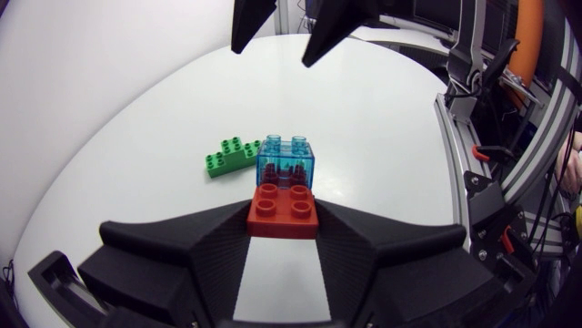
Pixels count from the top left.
The width of the translucent blue brick at (285, 159) is 3.1 centimetres.
Out of the translucent blue brick at (285, 159) and the small green brick at (235, 158), the one further from the camera is the small green brick.
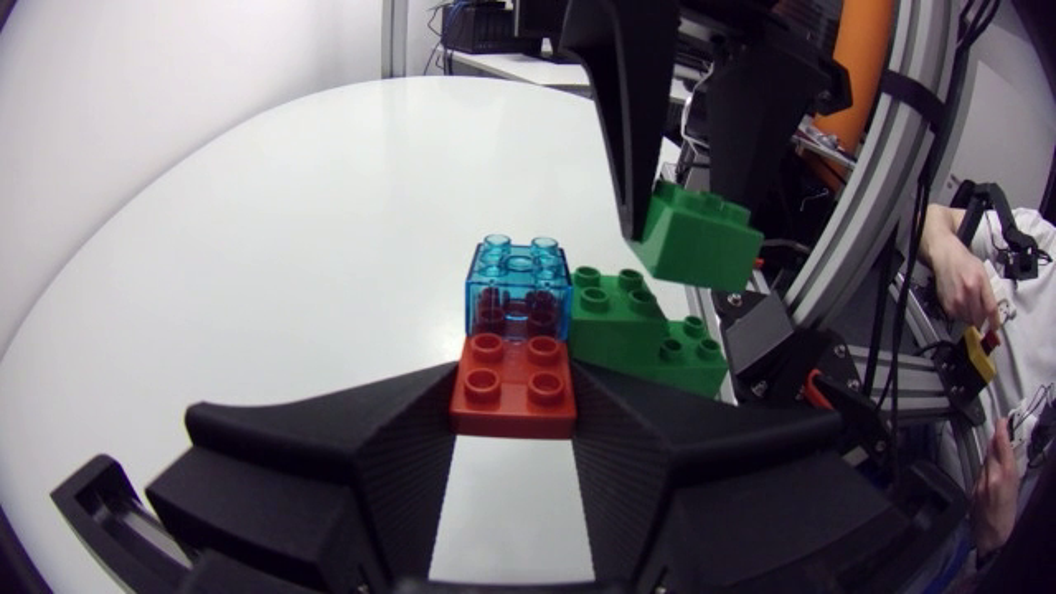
Out of the translucent blue brick at (518, 281) and the small green brick at (698, 246), the one further from the camera is the translucent blue brick.
